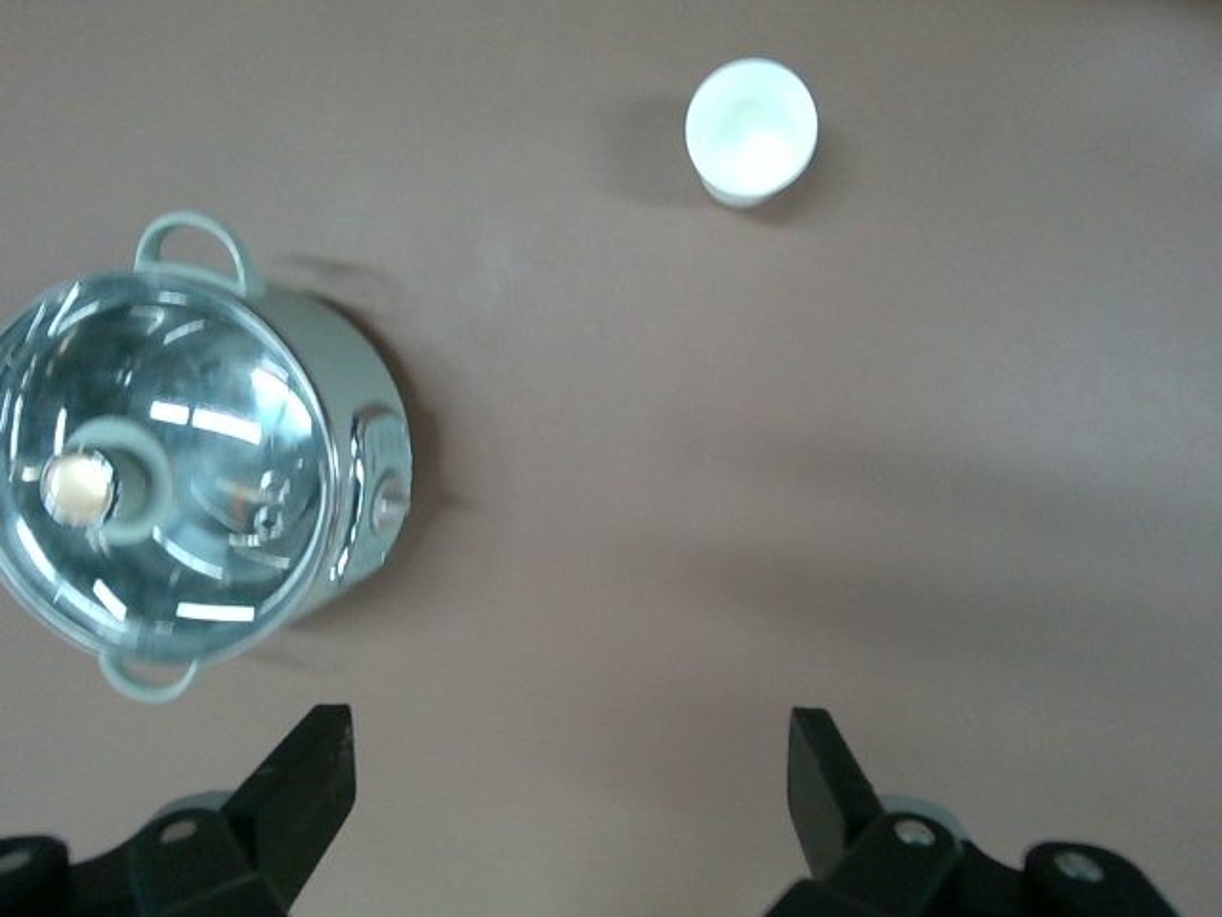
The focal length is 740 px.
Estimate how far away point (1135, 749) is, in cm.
55.3
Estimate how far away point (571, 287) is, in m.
0.543
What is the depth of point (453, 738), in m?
0.599
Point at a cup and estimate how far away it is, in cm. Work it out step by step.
Location: (753, 119)
Endpoints: (717, 68), (784, 188)
Size in the image = sqrt((784 - 717)^2 + (188 - 68)^2) = 137 px
Actual size ≈ 8.2 cm
Distance from the camera = focal length * actual size / size in the image = 740 * 8.2 / 137 = 44.3 cm
